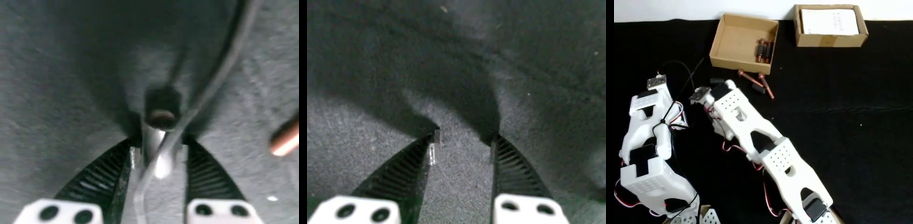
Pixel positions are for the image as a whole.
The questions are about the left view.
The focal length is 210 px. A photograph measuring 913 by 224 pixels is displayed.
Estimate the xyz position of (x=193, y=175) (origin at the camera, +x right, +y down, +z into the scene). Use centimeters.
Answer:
(1.7, 2.8, 9.5)

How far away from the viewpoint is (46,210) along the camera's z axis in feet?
0.241

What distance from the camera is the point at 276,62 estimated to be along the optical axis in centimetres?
9.4

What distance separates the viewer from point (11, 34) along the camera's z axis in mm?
90

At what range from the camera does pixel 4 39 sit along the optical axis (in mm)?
91

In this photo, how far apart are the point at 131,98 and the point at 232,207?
0.215 feet

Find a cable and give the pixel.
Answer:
(224, 69)

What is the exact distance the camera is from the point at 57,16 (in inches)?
3.32

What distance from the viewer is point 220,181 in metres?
0.091

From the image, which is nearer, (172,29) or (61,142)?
(172,29)

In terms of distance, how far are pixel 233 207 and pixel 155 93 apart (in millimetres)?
59

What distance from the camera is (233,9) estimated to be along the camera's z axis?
3.19 inches

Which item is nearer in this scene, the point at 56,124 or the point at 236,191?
the point at 236,191

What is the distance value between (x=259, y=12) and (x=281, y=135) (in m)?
0.071

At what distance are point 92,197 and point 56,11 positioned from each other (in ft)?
0.246

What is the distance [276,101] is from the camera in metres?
0.106

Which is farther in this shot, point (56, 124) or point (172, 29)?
point (56, 124)

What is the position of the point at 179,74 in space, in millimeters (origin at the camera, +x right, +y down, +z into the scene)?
(11, -18, 98)
